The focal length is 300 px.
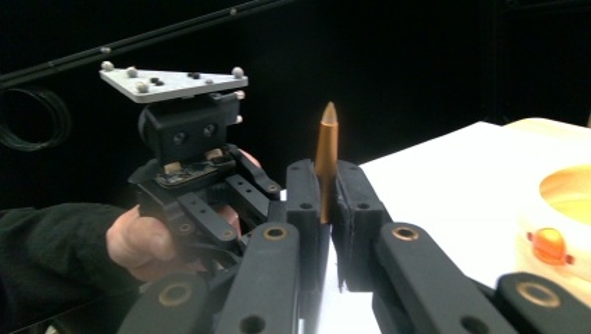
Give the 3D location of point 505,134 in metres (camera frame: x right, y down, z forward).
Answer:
(0.334, -0.051, 0.478)

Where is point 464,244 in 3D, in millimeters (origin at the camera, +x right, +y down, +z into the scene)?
(170, 79, 303)

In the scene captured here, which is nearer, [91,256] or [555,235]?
[555,235]

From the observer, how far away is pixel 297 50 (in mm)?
939

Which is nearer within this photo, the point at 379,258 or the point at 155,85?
the point at 379,258

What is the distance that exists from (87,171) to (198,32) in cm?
63.5

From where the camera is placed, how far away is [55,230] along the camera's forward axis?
10.10 inches

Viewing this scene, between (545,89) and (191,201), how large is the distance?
4.282ft

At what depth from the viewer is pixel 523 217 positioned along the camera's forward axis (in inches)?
7.69

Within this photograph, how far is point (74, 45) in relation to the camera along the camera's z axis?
3.068 ft

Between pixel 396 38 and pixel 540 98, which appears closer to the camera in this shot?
pixel 396 38

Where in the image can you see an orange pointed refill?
[324, 148]

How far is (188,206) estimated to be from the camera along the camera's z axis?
15.8cm

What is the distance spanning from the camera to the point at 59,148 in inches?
40.81

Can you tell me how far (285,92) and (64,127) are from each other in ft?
2.456

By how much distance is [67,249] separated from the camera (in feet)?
0.811

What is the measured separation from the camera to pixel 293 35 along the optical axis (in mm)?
927

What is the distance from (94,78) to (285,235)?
1.143m
